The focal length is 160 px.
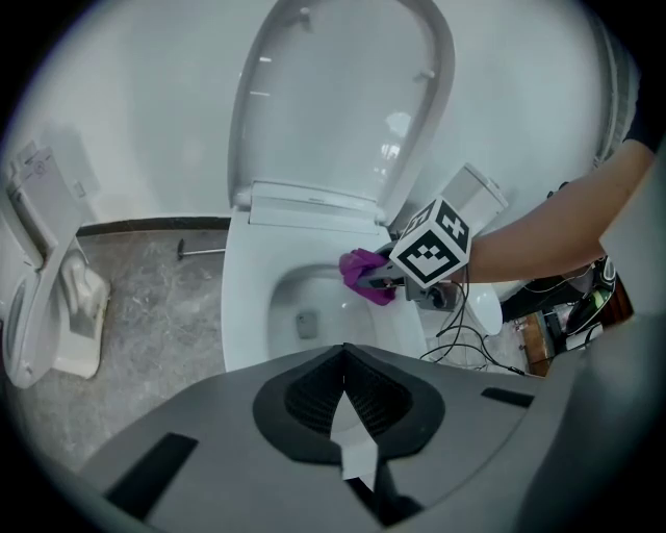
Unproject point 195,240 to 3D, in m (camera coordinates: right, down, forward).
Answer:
(-0.797, -0.136, 0.682)

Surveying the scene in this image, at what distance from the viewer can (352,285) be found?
0.297 m

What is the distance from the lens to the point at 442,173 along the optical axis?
0.720m

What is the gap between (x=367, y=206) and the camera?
401mm

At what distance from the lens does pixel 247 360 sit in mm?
178

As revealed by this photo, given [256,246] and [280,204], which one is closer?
[256,246]

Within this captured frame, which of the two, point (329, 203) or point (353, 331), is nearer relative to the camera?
point (329, 203)

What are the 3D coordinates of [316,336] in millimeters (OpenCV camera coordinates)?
(-81, 244, 512)

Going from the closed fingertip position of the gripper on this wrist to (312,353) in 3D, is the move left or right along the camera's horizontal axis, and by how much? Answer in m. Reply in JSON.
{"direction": "left", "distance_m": 0.026}

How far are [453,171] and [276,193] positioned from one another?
0.957 metres

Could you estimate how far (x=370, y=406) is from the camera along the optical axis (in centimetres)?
7.5

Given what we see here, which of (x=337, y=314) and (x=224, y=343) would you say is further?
(x=337, y=314)

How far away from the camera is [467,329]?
0.494 m

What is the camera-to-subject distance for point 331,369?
88mm

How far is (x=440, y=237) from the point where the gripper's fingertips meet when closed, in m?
0.132

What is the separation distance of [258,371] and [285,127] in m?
0.363

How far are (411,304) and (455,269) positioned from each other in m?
0.191

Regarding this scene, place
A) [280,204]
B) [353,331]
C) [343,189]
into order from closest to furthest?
[280,204]
[343,189]
[353,331]

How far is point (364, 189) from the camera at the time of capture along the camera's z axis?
386 millimetres

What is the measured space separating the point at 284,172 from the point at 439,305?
0.397 meters

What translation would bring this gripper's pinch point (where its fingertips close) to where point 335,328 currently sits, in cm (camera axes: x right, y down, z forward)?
(-2.4, 15.1, 38.3)

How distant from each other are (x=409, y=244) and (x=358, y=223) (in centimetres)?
24.9

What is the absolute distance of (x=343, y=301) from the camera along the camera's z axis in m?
0.491

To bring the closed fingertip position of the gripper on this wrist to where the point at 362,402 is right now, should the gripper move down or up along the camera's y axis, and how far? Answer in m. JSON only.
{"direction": "down", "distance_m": 0.034}

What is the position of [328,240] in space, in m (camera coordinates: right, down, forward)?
(-0.027, -0.055, 0.346)

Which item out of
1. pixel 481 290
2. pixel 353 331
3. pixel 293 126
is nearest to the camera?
pixel 293 126

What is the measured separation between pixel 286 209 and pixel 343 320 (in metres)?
0.360
